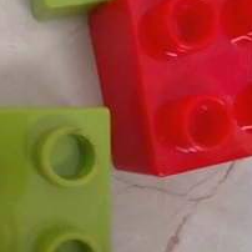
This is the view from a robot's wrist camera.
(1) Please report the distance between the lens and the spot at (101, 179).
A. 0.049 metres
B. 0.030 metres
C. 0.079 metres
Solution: C
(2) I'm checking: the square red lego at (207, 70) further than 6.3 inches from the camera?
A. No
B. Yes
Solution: A
